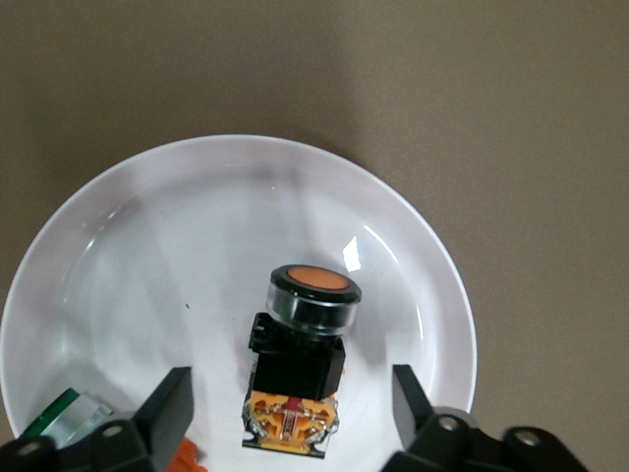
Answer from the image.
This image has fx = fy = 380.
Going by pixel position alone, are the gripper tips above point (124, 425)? yes
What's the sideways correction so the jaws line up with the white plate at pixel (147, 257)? 58 millimeters to the left
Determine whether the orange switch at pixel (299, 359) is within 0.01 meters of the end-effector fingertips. no
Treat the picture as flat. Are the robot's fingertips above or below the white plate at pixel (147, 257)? below
